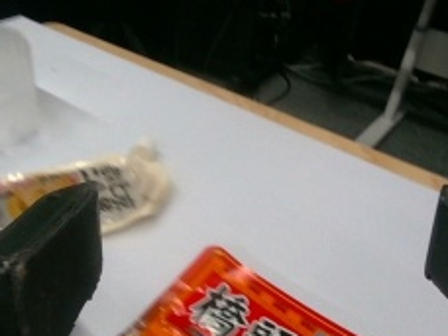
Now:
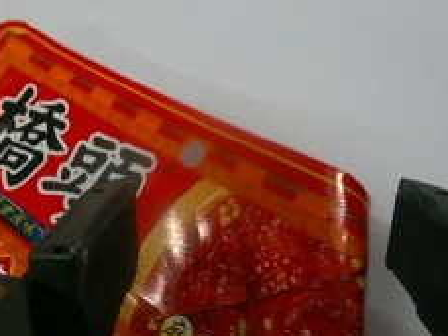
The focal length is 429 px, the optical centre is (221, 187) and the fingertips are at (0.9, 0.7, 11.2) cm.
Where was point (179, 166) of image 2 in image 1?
out of view
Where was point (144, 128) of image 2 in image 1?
[292, 320]
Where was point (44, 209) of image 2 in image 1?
out of view
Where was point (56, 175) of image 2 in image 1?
out of view
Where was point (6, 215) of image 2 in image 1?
out of view
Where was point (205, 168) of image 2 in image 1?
out of view
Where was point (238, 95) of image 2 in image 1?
[329, 301]
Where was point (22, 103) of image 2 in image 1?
[220, 293]
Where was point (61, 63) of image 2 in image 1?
[243, 275]
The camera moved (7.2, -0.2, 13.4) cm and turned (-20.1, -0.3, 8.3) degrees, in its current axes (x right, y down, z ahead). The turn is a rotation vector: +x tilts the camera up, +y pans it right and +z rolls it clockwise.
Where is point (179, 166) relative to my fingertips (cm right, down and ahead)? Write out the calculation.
In image 1: out of view, so can't triangulate
Estimated depth ≈ 12.4 cm
Right of the camera = (x − centre x) × depth / focal length = (179 − 221) × 12.4 / 429 = -1.2 cm
Down from the camera = (y − centre y) × depth / focal length = (166 − 187) × 12.4 / 429 = -0.6 cm
Offset = (right, down, depth) − fingertips = (-1.2, -0.6, 12.4) − (0.9, 0.7, 11.2) = (-2.1, -1.3, 1.2) cm
Between the fingers? no
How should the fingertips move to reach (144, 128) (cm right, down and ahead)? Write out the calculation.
In image 1: (292, 320)
Lens distortion: small
Without the rotation = (292, 320) rotated by (20.1, 0.3, -8.3) degrees = (298, 155)
Shift in x = 298 − 144 = 154 px
Pixels from centre = 298 − 221 = 77 px
Depth = (focal length × move right − pixels from centre × move ahead) / shift = (429 × 7.2 − 77 × 13.4) / 154 = (3088.8 − 1031.8) / 154 = 2057 / 154 = 13.4 cm
Right of the camera = (x − centre x) × depth / focal length = (144 − 221) × 13.4 / 429 = -2.4 cm
Down from the camera = (y − centre y) × depth / focal length = (128 − 187) × 13.4 / 429 = -1.8 cm
Offset = (right, down, depth) − fingertips = (-2.4, -1.8, 13.4) − (0.9, 0.7, 11.2) = (-3.3, -2.5, 2.2) cm
Between the fingers? no
